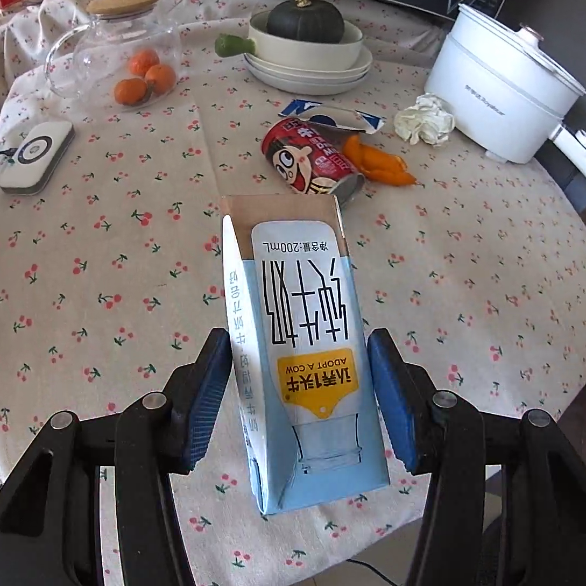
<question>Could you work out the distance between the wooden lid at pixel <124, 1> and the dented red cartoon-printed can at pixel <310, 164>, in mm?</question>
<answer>276 millimetres</answer>
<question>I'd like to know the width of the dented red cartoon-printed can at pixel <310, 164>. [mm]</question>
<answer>50 millimetres</answer>
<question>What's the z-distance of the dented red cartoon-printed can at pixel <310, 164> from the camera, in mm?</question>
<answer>259 millimetres</answer>
